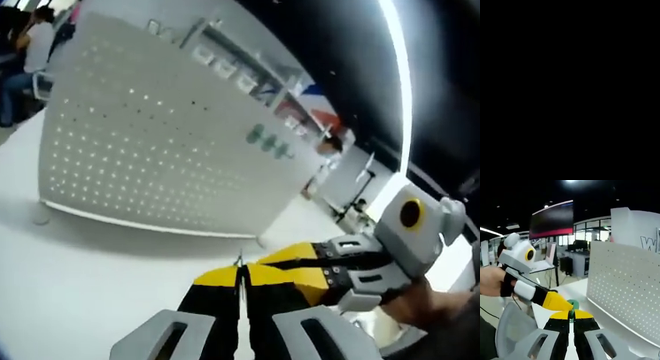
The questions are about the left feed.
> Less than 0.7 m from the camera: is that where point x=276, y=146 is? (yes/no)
Yes.
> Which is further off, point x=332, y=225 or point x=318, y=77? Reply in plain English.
Farther: point x=318, y=77
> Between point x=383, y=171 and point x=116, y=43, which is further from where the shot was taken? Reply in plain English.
Point x=383, y=171 is deeper.
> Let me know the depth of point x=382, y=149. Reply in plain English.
Somewhere near 4.14 m.
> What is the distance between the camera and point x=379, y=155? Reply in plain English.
About 4.36 m.
